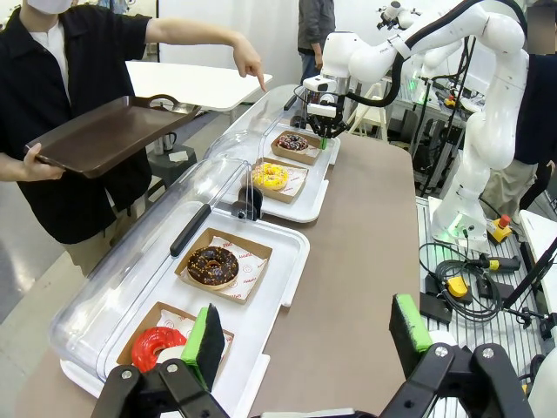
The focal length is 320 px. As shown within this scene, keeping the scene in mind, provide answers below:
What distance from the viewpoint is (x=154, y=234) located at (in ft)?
1.28

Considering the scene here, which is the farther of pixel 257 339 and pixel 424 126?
pixel 424 126

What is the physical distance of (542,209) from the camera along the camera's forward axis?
8.438 feet

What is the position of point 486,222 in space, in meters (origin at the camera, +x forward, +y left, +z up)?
(0.961, -0.751, -0.032)

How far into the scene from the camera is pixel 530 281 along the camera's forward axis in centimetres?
56.4

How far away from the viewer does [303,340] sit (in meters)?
0.49

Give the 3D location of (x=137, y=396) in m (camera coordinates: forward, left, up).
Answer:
(0.095, 0.051, -0.067)

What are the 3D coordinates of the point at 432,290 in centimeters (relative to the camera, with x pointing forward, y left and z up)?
(76.1, -41.7, -20.7)

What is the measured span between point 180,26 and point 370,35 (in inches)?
96.25

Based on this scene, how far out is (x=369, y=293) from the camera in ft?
1.91

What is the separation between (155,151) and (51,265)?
95.0 centimetres

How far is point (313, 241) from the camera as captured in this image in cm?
67.1

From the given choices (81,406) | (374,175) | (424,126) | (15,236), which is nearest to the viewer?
(81,406)

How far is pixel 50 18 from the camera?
40.7cm

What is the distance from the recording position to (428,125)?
2.32 m

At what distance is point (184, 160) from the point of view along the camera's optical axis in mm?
1755

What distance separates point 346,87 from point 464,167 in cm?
43.3

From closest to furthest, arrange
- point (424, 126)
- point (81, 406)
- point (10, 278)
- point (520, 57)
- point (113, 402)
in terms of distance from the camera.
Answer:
1. point (113, 402)
2. point (81, 406)
3. point (520, 57)
4. point (10, 278)
5. point (424, 126)

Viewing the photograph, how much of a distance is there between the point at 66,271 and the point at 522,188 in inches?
99.38

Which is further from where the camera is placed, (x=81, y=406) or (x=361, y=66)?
(x=361, y=66)

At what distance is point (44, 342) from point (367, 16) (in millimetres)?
3368

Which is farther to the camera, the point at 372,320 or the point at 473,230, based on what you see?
the point at 473,230

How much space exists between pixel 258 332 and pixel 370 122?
164.2 centimetres
